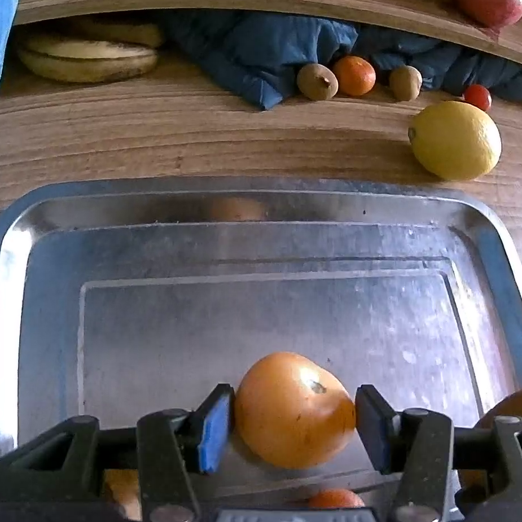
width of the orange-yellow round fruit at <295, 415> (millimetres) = 45
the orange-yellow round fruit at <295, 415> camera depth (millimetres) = 138
